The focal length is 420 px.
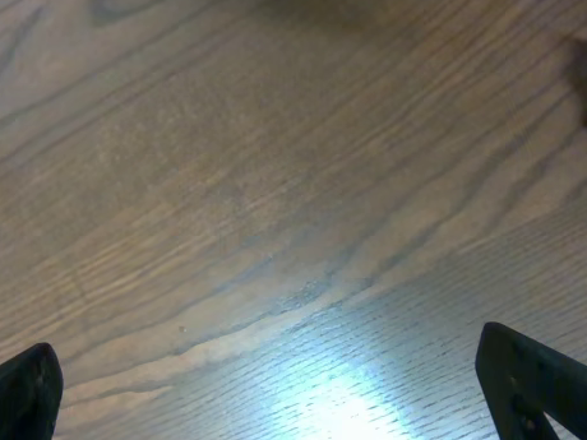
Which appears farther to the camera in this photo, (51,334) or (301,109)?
(51,334)

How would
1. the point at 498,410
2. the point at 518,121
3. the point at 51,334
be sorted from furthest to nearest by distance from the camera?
the point at 51,334, the point at 518,121, the point at 498,410

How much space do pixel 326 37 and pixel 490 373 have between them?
0.223 meters

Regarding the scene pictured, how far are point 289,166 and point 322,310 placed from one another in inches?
3.82

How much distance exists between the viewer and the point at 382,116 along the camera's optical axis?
26.0 centimetres

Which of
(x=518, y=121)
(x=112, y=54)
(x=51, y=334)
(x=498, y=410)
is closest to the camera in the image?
(x=498, y=410)

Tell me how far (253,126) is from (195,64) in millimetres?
57

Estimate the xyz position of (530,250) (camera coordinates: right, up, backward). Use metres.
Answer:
(0.140, -0.018, -0.258)

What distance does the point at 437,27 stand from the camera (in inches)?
9.93

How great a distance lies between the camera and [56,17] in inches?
10.93

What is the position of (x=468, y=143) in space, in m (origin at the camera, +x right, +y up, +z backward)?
(0.104, 0.046, -0.256)

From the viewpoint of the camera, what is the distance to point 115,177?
283 mm

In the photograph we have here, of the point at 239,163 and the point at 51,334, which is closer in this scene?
the point at 239,163

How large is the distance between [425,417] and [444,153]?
16.9 centimetres

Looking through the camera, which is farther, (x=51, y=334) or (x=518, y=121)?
(x=51, y=334)

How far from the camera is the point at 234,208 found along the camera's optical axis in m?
0.276

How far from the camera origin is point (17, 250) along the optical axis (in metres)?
0.297

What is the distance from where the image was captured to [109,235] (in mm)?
288

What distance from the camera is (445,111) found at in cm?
25.6

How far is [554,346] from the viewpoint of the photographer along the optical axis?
0.857ft

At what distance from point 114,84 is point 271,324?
0.650 ft

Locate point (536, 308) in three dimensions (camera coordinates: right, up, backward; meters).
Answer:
(0.145, -0.053, -0.261)

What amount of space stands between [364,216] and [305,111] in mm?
76
